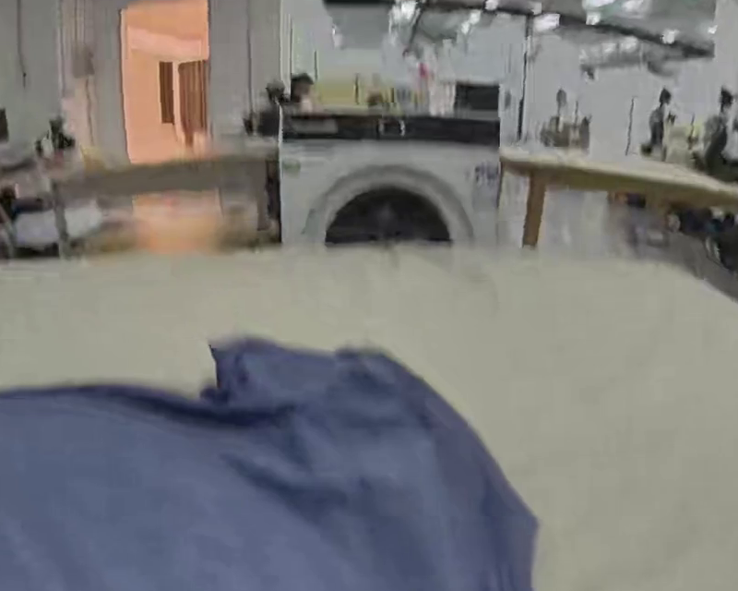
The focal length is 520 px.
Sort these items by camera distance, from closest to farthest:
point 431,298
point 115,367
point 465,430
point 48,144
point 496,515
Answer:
1. point 496,515
2. point 465,430
3. point 115,367
4. point 431,298
5. point 48,144

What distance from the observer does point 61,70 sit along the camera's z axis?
5098mm

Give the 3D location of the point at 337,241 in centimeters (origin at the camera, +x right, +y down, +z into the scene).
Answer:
(-8.9, -15.3, 147.3)

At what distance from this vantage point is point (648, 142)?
6.018m

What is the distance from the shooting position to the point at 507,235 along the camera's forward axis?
4.813 ft

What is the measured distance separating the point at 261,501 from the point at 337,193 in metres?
1.150

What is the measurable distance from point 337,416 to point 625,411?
0.928 feet

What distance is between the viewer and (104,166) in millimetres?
1479

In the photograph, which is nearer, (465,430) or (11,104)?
(465,430)

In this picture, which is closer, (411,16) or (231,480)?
(231,480)

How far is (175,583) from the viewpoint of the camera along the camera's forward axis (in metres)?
0.272

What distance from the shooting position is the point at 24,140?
519.6 cm

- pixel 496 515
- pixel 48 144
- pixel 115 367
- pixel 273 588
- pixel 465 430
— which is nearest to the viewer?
pixel 273 588

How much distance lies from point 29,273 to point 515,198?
1.234 meters

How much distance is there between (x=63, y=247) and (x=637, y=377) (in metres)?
1.909

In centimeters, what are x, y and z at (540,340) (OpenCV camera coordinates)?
(20.9, 5.0, 61.9)

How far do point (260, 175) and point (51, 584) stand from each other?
1.413 meters

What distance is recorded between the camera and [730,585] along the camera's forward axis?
0.862 feet

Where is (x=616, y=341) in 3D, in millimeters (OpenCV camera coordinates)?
(317, 49, 624)

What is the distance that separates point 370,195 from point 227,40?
5.412 metres

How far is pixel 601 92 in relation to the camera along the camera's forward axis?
6.955 metres

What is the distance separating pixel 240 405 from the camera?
0.422 m

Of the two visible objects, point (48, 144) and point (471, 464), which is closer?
point (471, 464)
